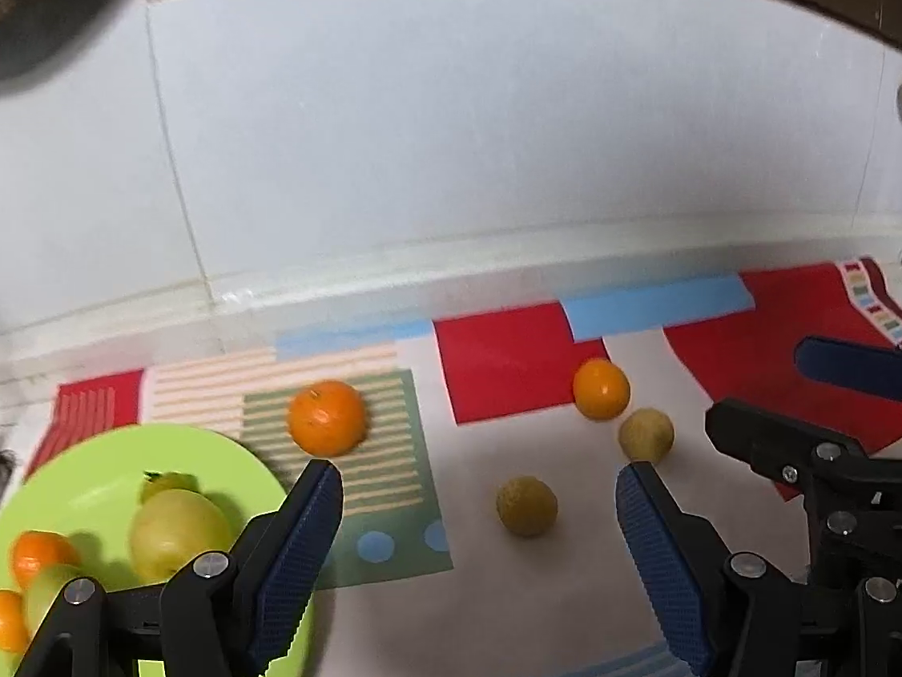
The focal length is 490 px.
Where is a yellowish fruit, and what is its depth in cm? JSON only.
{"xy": [526, 503], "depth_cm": 20.3}
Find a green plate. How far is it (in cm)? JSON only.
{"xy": [82, 496], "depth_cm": 20.2}
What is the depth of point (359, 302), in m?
0.311
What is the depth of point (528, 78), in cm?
26.6
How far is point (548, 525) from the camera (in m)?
0.205
